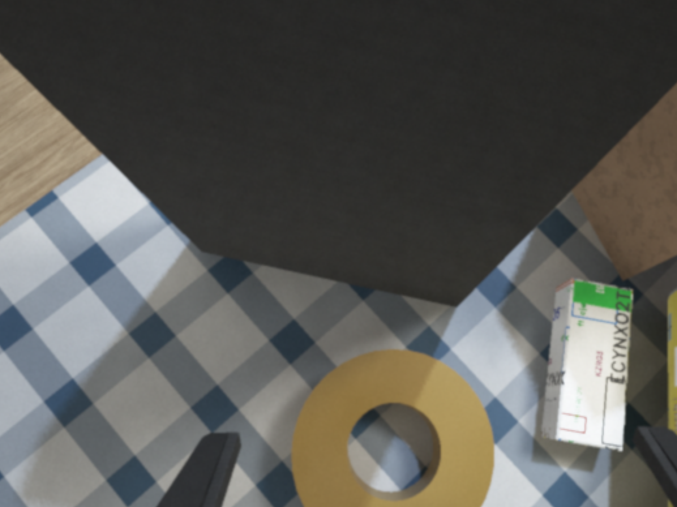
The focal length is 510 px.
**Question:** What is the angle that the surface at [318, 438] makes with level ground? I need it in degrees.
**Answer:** 0

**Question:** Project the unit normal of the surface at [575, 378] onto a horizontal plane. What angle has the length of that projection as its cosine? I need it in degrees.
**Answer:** 90

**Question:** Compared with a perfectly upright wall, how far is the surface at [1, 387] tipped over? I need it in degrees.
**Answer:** 90

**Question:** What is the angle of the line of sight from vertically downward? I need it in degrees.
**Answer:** 17

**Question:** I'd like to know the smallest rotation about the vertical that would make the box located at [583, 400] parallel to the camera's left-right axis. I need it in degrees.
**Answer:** 79

